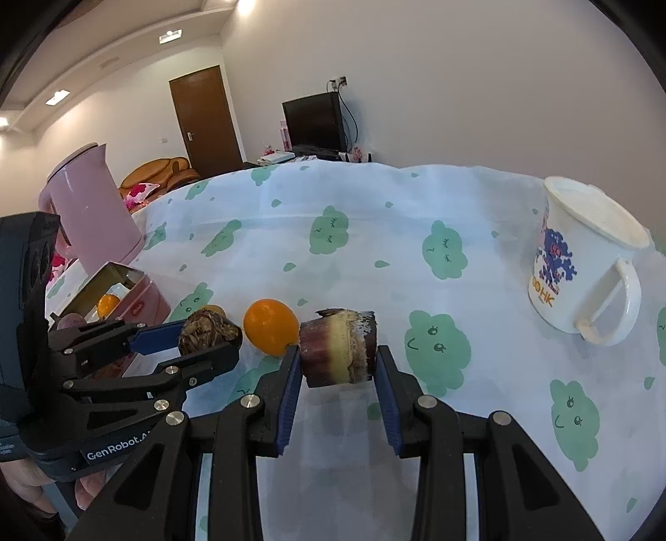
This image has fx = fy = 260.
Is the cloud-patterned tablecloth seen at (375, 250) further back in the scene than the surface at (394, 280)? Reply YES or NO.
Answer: YES
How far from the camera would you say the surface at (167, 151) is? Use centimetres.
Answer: ~297.3 centimetres
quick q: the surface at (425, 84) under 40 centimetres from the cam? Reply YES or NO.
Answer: NO
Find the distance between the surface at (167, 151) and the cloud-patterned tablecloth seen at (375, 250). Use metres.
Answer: ~4.397 metres
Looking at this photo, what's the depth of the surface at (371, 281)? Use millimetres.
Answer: ~215 millimetres
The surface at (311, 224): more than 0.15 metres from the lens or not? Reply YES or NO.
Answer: YES
